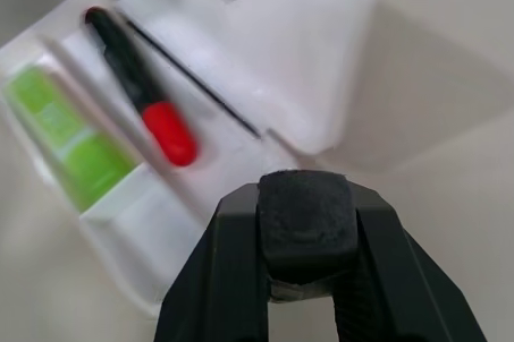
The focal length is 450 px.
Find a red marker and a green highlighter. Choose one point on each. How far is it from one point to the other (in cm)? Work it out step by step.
Red marker: pixel (163, 122), depth ≈ 20.0 cm
Green highlighter: pixel (91, 163), depth ≈ 19.7 cm
Offset in the image plane ≈ 3.6 cm
Depth offset = 20.0 - 19.7 = 0.3 cm
Distance = sqrt(offset in the image plane^2 + depth offset^2) = sqrt(3.6^2 + 0.3^2) = 3.6 cm
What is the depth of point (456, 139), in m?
0.190
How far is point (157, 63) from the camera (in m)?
0.232
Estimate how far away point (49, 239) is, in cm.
20.2
